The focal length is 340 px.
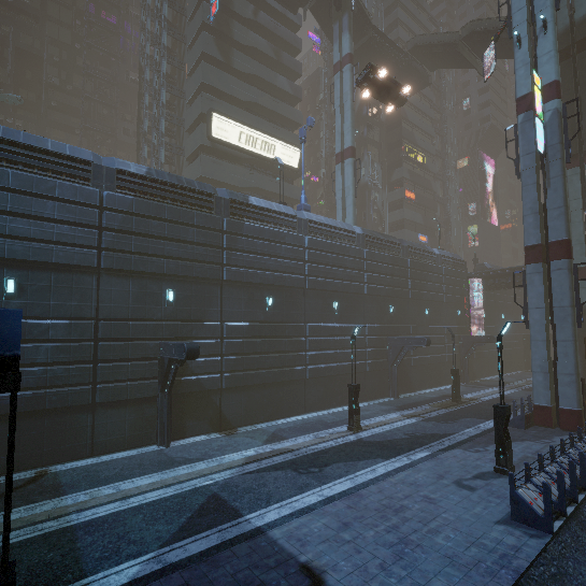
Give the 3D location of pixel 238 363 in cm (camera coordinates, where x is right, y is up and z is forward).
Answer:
(-308, -406, 1956)

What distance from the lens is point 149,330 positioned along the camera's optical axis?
16.9 m

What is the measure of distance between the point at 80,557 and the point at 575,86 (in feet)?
132

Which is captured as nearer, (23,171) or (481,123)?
(23,171)

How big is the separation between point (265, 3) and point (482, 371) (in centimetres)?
4742

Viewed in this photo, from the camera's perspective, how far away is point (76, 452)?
14.8 m

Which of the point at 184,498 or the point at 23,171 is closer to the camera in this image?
the point at 184,498

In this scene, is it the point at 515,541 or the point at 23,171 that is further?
the point at 23,171

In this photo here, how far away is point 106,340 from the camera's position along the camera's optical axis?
15983 mm

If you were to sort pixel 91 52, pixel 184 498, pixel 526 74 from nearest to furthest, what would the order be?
pixel 184 498 < pixel 526 74 < pixel 91 52

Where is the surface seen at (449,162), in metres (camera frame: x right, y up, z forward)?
(29.21, 24.04, 63.58)

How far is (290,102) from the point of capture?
41.2 metres

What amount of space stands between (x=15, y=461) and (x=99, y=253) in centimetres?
904

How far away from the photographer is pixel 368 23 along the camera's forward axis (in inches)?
1514

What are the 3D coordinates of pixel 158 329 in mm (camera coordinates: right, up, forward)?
(-6567, -1824, 17171)

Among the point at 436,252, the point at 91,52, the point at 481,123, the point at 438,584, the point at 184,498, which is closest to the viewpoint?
the point at 438,584

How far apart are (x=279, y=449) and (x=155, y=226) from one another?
40.5ft

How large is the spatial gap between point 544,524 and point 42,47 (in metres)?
70.2

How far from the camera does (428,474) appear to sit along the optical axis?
1230cm

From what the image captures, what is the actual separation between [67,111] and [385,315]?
5293 cm

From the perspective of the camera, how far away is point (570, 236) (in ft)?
59.2

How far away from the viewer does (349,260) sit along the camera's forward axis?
2603 centimetres

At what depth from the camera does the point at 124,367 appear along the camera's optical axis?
16084 millimetres
